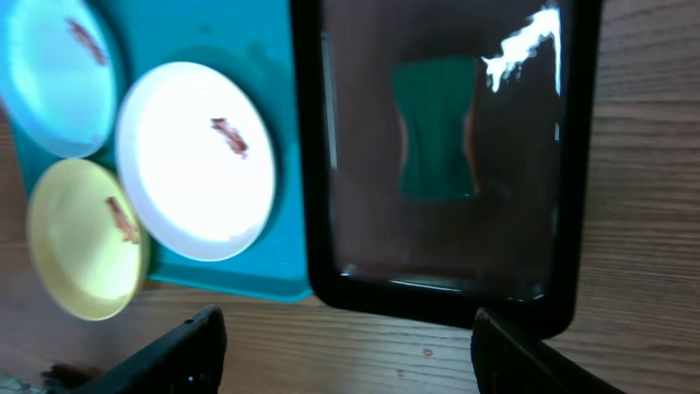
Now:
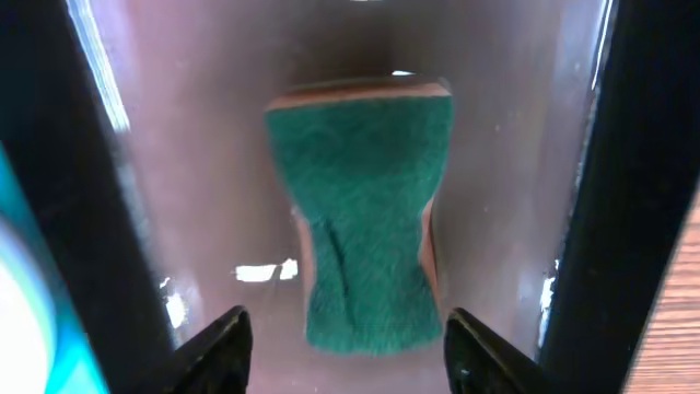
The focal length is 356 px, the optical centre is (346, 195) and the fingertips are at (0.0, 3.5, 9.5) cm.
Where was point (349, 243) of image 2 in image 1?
[424, 131]
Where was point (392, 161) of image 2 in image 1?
[445, 89]
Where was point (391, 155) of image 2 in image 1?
[444, 86]
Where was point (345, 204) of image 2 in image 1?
[423, 112]
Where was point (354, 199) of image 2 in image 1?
[428, 109]
